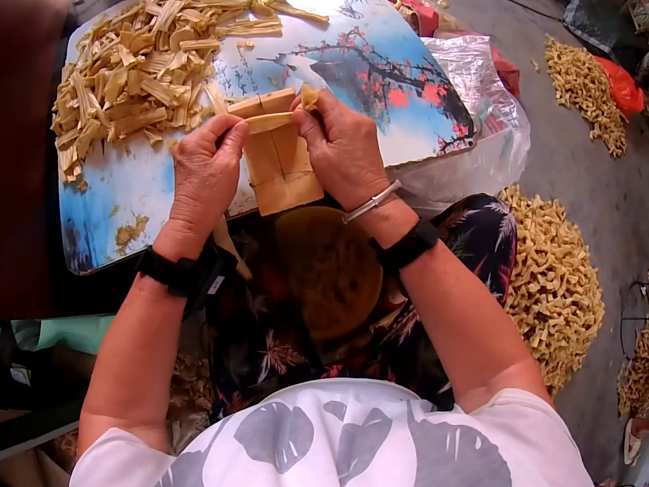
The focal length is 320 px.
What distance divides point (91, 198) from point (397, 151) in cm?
40.7

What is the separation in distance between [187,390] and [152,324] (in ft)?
2.028

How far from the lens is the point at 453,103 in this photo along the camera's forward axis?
0.388m

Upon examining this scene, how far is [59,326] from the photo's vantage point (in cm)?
47.4

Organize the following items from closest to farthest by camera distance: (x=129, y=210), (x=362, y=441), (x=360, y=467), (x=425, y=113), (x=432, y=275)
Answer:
(x=360, y=467)
(x=362, y=441)
(x=432, y=275)
(x=129, y=210)
(x=425, y=113)

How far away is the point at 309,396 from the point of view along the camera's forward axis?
29.4 centimetres

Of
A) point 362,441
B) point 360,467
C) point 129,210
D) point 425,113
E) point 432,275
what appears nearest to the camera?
point 360,467

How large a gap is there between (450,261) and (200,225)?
8.96 inches

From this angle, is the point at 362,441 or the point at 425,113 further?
the point at 425,113

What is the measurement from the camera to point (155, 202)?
34.7cm

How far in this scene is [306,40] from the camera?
0.396m

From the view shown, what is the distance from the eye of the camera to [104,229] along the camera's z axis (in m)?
0.338

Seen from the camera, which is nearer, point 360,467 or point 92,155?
point 360,467

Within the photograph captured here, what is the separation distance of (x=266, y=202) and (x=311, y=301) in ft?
1.058

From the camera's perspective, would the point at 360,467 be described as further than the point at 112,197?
No

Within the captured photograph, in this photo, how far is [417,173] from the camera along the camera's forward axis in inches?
17.81

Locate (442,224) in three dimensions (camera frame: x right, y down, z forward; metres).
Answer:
(0.178, -0.032, 0.451)

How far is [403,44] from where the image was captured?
402 mm

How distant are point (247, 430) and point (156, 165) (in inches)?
13.00

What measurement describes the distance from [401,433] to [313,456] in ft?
0.242

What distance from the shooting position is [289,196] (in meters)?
0.341

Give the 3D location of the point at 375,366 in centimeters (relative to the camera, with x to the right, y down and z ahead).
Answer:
(8.2, 18.2, 44.8)

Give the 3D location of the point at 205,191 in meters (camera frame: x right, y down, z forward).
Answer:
(-0.103, -0.048, 0.262)
